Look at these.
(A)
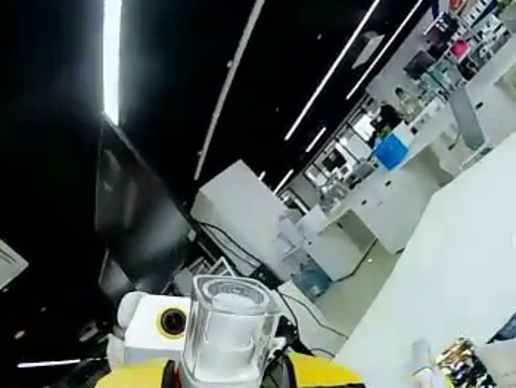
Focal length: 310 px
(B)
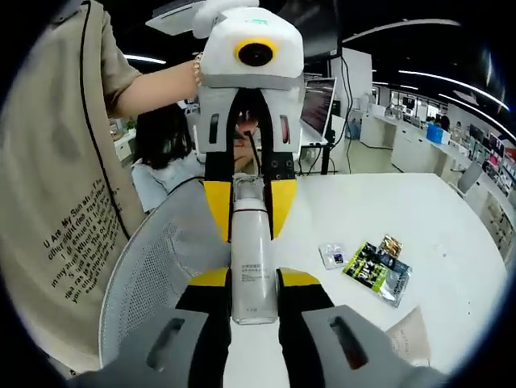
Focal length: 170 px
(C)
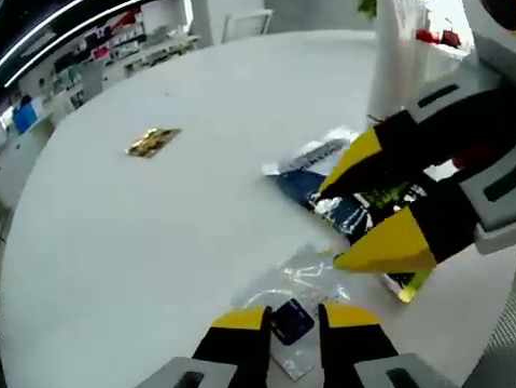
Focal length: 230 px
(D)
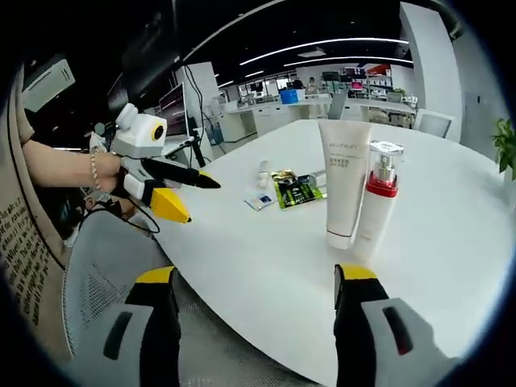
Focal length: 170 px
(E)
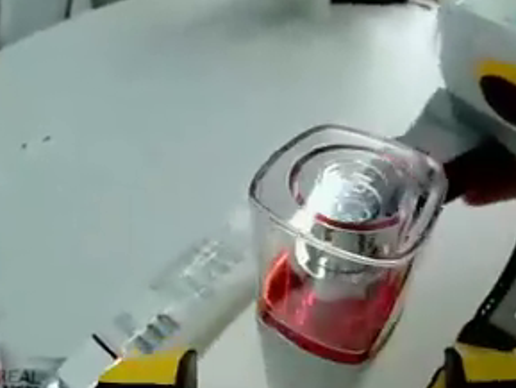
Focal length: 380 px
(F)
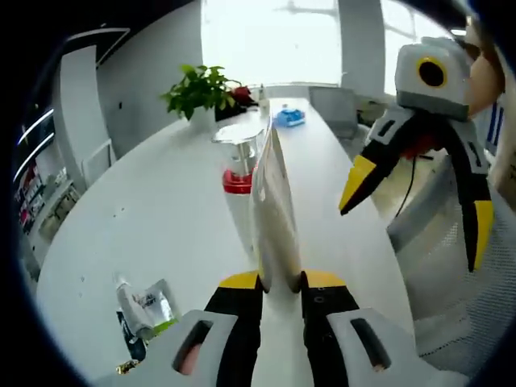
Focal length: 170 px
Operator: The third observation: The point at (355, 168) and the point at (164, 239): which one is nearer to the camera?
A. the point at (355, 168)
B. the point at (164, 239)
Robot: A
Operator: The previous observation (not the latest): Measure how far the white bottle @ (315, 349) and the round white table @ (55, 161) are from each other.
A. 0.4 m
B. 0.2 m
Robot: A
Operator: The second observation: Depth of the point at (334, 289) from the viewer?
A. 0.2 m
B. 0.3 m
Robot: B
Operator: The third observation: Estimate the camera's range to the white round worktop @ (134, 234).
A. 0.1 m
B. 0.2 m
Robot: B
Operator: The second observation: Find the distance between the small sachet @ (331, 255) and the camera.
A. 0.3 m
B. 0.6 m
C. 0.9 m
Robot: A
